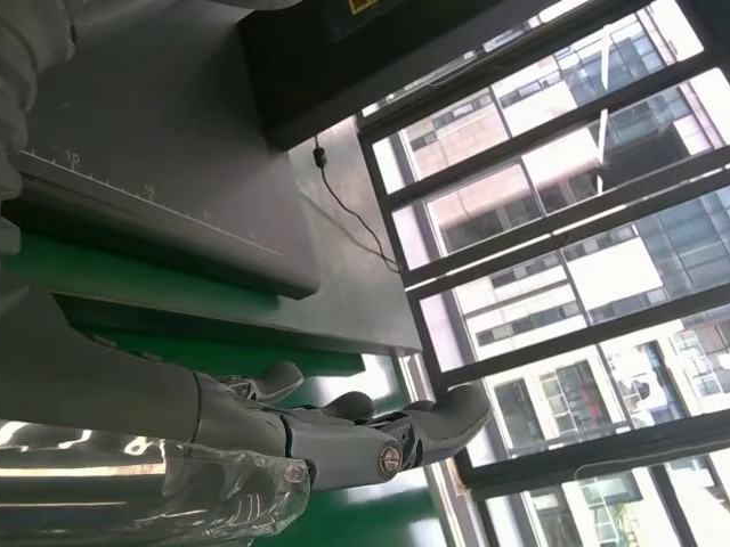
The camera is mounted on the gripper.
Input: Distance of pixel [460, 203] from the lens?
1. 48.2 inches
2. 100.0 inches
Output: 2
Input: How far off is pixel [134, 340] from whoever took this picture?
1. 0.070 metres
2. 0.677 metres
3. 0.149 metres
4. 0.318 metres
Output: 4
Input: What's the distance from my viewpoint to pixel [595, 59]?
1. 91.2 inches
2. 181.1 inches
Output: 1
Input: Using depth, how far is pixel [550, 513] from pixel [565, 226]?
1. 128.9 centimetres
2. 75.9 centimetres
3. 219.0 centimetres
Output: 1
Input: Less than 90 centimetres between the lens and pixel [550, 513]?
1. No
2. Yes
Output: 1
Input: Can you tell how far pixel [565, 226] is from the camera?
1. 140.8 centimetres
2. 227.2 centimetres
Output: 2
